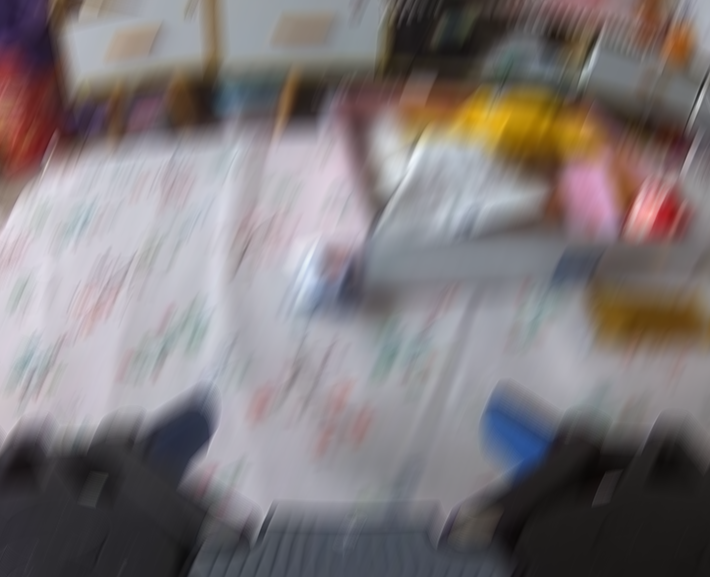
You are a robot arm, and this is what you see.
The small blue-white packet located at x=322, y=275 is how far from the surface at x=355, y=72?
Approx. 865 millimetres.
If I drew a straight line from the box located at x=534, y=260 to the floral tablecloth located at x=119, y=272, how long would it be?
Approx. 243 millimetres.
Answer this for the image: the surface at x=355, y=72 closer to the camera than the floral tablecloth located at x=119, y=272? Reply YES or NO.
NO.
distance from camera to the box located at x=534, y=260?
Approx. 221 millimetres.
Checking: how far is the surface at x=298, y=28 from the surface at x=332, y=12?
Approx. 84 millimetres.
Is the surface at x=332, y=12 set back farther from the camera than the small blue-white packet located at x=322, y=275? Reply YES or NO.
YES.
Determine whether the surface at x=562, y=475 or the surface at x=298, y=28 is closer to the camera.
The surface at x=562, y=475.
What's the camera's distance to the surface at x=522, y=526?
Approx. 60 millimetres.
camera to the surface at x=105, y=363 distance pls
Approx. 191 millimetres.
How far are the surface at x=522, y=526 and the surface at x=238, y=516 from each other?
Approx. 47 millimetres.
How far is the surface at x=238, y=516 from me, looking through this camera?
Approx. 61 millimetres.
